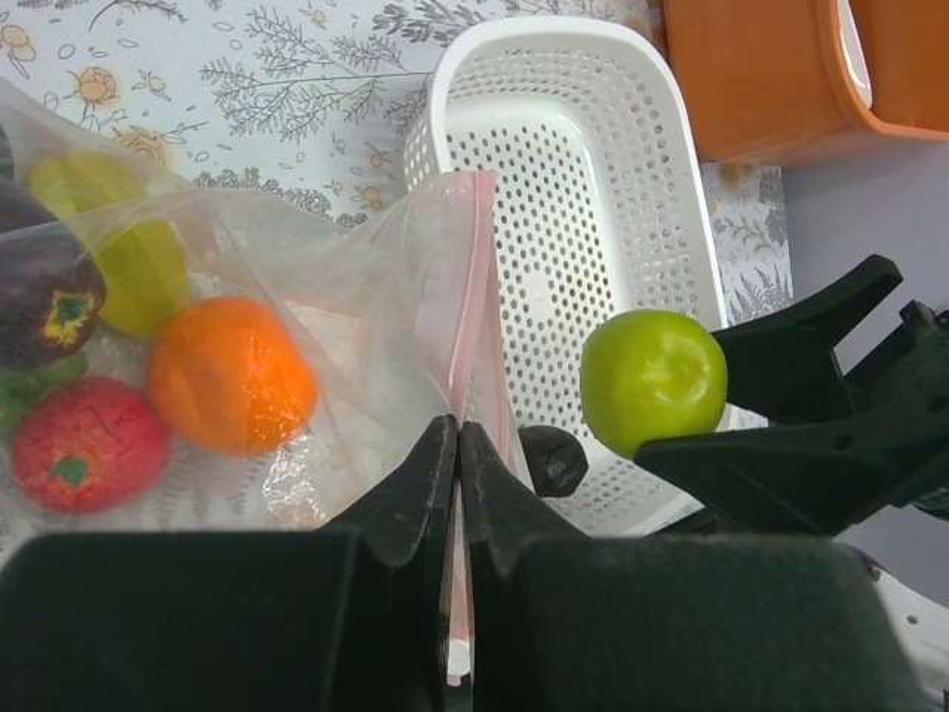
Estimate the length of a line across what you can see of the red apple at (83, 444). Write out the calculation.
Actual size ~ 5.8 cm
Edges: (48, 397), (125, 501)
Size in pixels = sqrt((125 - 48)**2 + (501 - 397)**2) = 129 px
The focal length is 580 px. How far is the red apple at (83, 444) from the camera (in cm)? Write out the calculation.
Distance = focal length * actual size / size in pixels = 580 * 5.8 / 129 = 26.1 cm
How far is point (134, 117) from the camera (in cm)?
31.9
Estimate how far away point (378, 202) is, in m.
0.401
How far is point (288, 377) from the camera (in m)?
0.292
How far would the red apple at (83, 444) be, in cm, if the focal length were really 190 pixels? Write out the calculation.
Distance = focal length * actual size / size in pixels = 190 * 5.8 / 129 = 8.5 cm
